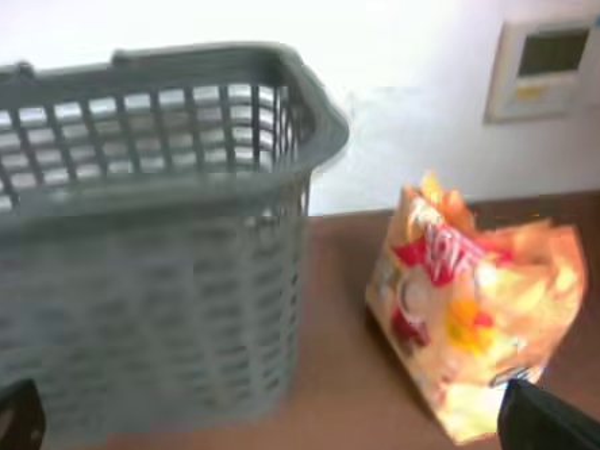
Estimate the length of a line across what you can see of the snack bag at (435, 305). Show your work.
Physical span ≈ 18.3 cm
Edges: (370, 282), (553, 349)
Apparent span = √((553 − 370)² + (349 − 282)²) = 195 px
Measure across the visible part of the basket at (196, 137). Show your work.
Physical span ≈ 35.8 cm
Edges: (97, 66), (97, 438)
Apparent span = 438 − 66 = 372 px
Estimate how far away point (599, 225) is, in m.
0.62
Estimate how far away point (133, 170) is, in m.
0.50
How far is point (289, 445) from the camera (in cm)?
39.3
